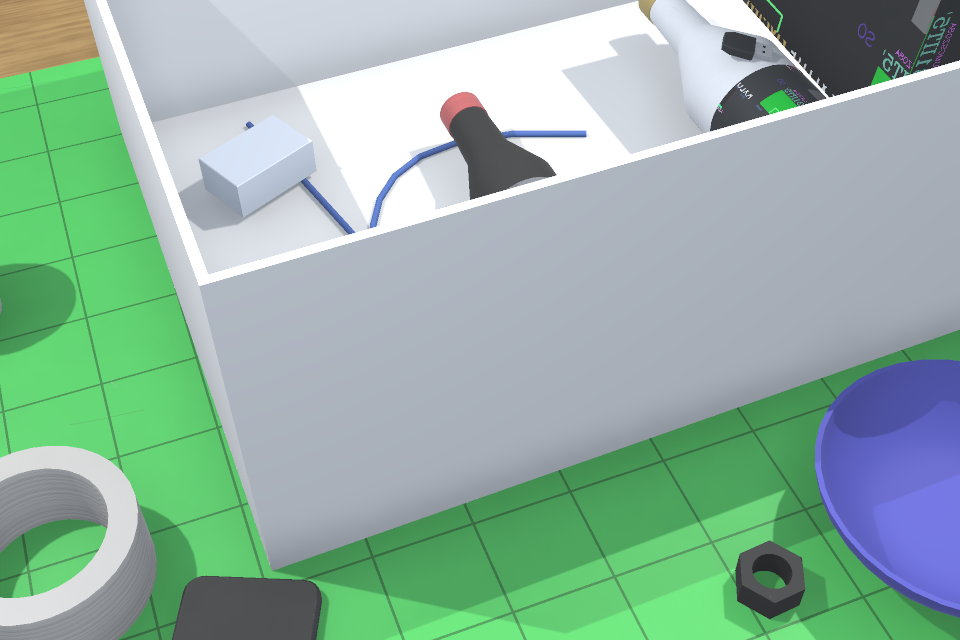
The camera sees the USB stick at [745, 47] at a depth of 0.823 meters.
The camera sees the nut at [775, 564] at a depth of 0.651 meters.
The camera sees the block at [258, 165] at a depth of 0.826 meters.
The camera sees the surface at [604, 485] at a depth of 0.695 meters.
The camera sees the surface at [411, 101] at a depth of 0.923 meters.
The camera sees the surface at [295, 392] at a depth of 0.565 meters.
